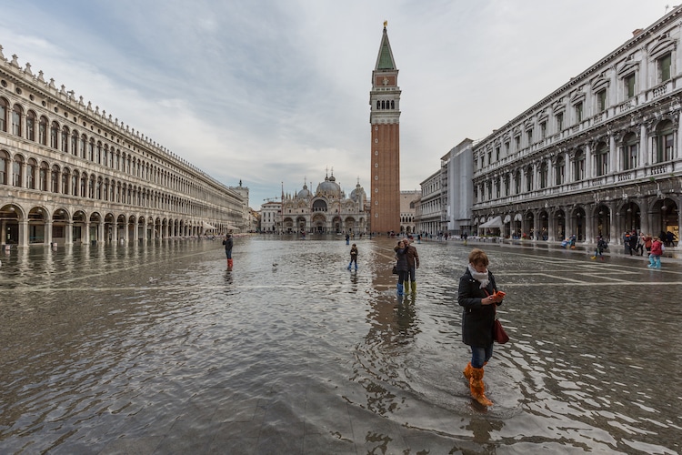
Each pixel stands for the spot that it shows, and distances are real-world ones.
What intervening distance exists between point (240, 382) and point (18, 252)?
28738 mm

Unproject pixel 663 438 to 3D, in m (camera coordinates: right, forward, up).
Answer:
(2.87, 3.00, -1.87)

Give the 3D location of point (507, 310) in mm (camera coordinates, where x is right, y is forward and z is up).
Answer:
(3737, 7547, -1864)

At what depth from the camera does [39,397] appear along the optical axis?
12.1ft

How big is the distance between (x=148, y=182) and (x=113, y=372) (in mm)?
54250

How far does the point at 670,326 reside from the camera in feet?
20.5

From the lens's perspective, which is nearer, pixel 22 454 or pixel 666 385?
pixel 22 454

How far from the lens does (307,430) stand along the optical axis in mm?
3127

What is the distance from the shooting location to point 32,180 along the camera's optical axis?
29.4 metres

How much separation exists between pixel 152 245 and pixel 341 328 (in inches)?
1413

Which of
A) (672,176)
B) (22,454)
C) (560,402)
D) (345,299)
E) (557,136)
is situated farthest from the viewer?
(557,136)

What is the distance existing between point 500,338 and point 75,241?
145 ft

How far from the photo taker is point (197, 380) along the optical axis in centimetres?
411

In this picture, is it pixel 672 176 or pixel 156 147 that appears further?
pixel 156 147

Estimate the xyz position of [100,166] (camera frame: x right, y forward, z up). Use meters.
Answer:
(-27.79, 38.94, 7.09)

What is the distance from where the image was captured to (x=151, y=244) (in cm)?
3794

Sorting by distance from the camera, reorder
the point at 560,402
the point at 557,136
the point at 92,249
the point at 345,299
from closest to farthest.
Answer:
1. the point at 560,402
2. the point at 345,299
3. the point at 92,249
4. the point at 557,136

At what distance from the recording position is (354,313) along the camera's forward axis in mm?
7203

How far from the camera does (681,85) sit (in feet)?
69.7

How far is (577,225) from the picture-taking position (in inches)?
1288

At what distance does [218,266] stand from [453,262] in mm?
12049

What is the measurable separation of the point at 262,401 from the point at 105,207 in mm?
45045
